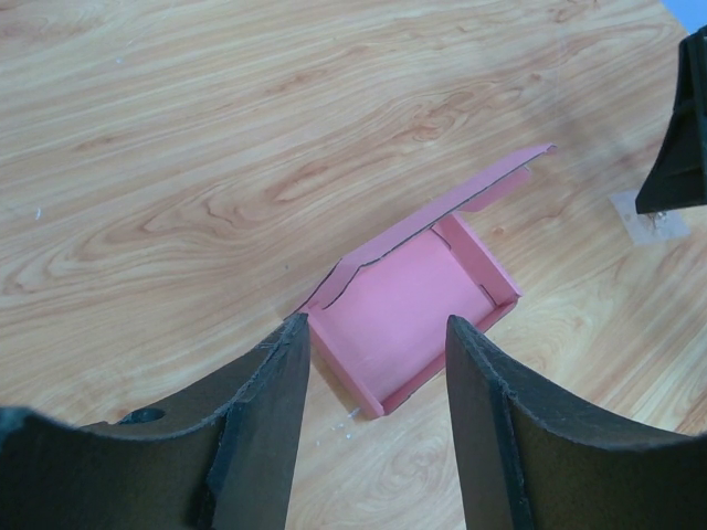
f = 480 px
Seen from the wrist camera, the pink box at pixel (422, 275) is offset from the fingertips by 1.2 inches to the right.
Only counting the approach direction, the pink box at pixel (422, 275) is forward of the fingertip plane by 5.0 inches.
